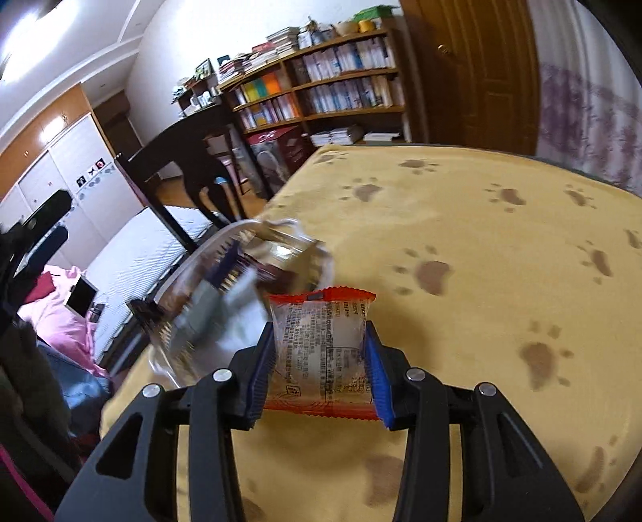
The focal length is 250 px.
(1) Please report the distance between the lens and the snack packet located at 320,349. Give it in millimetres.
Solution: 103 mm
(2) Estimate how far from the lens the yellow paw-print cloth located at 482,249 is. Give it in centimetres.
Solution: 23.4 cm
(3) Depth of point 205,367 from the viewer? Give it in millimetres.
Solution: 172 mm
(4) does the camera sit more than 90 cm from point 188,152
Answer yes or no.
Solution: no
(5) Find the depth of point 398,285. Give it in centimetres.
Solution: 24.1 cm
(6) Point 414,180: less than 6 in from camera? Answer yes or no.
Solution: no
